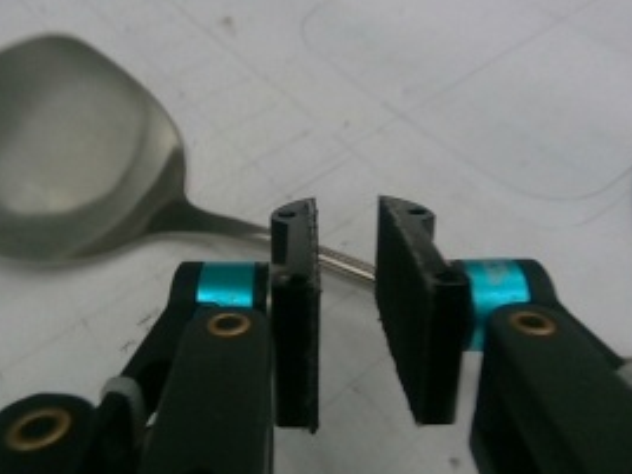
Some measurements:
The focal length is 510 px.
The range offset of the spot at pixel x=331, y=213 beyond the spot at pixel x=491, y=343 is 9.2 centimetres.
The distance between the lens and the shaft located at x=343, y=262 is 15.0 centimetres.
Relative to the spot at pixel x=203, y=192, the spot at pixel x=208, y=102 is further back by 2.6 centimetres.
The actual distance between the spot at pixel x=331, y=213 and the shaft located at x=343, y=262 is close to 1.9 centimetres.
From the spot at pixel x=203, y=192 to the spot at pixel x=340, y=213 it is 4.5 centimetres.
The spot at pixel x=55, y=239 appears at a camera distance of 15.2 centimetres.
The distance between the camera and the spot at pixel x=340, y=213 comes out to 16.1 centimetres.
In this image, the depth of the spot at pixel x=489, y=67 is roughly 20.6 centimetres.
